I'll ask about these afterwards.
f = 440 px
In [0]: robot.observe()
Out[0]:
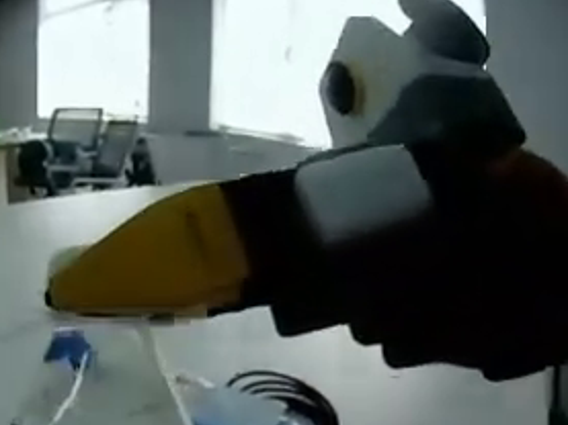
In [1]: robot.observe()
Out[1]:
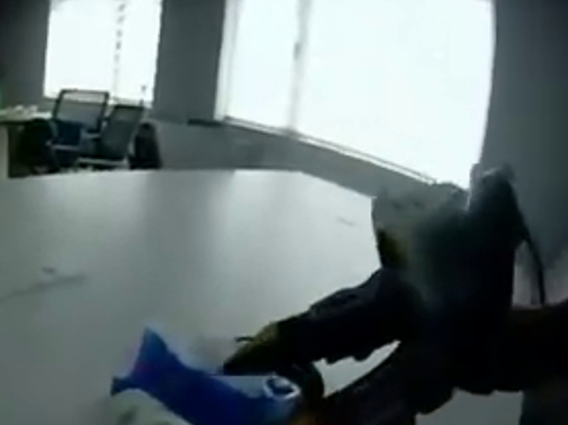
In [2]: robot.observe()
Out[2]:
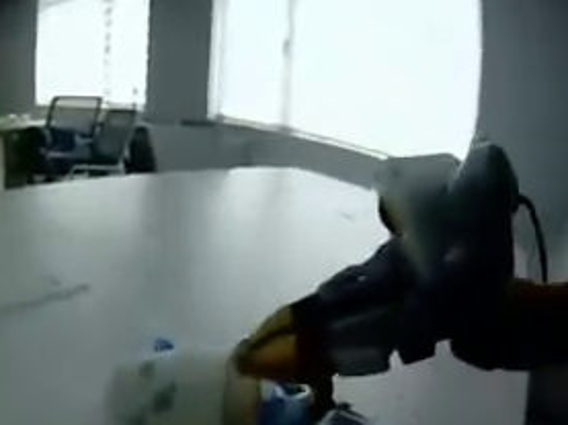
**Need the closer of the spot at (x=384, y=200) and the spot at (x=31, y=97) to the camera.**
Out of the spot at (x=384, y=200) and the spot at (x=31, y=97), closest to the camera is the spot at (x=384, y=200).

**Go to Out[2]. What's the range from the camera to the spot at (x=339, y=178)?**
The camera is separated from the spot at (x=339, y=178) by 2.8 meters.

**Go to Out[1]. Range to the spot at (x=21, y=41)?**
The depth of the spot at (x=21, y=41) is 4.3 meters.

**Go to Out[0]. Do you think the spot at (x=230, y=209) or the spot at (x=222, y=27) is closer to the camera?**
Of the two, the spot at (x=230, y=209) and the spot at (x=222, y=27), the one nearest the camera is the spot at (x=230, y=209).

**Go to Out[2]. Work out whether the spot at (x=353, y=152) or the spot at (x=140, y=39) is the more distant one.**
Between the spot at (x=353, y=152) and the spot at (x=140, y=39), the more distant from the lens is the spot at (x=140, y=39).

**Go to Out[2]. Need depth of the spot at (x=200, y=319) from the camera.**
The spot at (x=200, y=319) appears at a camera distance of 0.5 meters.

